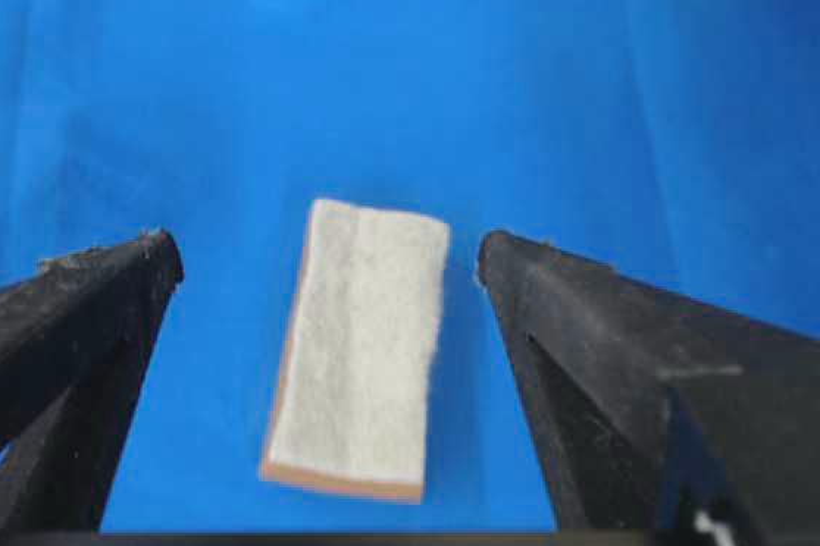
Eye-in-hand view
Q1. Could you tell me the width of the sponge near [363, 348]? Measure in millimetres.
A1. 55 mm

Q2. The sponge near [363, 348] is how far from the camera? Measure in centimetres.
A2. 35.5 cm

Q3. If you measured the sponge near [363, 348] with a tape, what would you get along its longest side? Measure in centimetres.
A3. 11.0 cm

